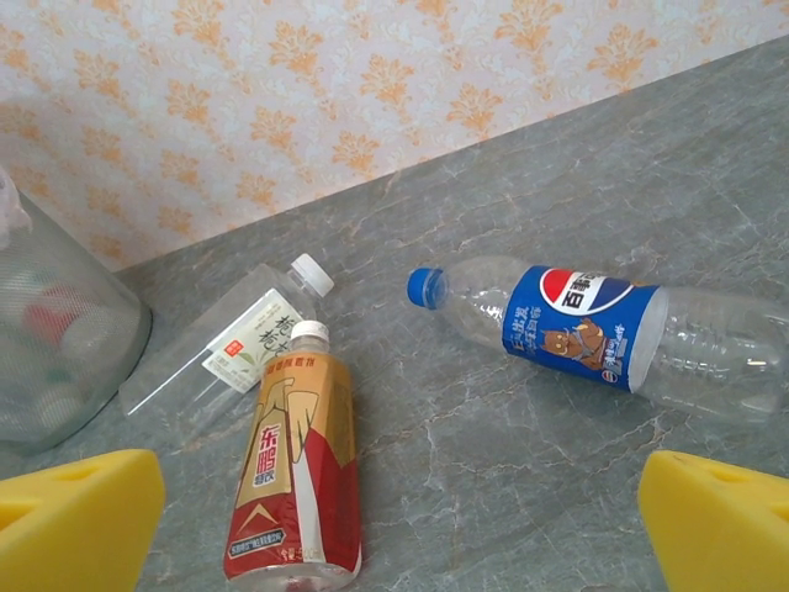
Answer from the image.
How far away from the viewer does the blue-labelled bottle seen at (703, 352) sit, in millimetres? Number only.
231
How far to the side of the end effector does the blue-labelled bottle lie, in millimetres?
146 to the right
